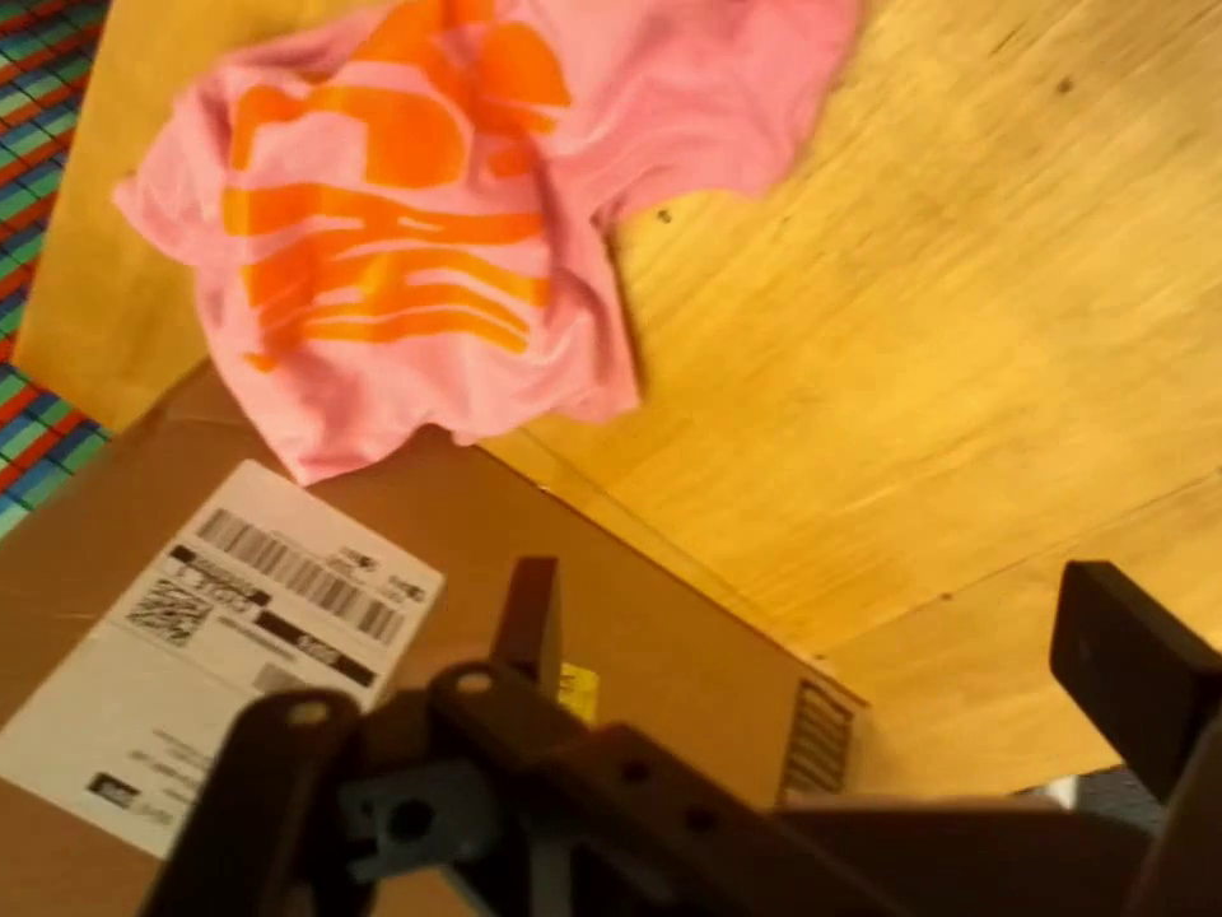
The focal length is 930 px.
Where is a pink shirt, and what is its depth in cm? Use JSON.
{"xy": [385, 182], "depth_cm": 32.0}
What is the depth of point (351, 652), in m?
0.380
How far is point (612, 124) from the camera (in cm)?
33.6
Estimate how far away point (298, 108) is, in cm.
31.8
